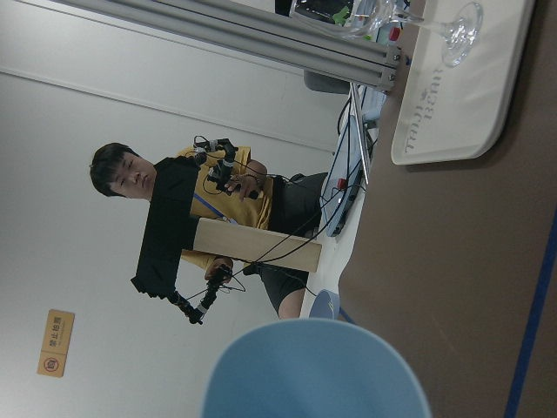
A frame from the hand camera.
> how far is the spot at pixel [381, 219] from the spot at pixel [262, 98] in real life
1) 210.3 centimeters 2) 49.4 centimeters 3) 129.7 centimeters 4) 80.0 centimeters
1
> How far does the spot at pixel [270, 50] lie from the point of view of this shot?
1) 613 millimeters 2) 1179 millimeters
1
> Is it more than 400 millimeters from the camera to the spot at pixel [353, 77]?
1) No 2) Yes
2
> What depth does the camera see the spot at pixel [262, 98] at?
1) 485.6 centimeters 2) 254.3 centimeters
2
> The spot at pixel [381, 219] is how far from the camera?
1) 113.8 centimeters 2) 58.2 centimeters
2
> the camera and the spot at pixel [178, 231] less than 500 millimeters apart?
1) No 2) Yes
1
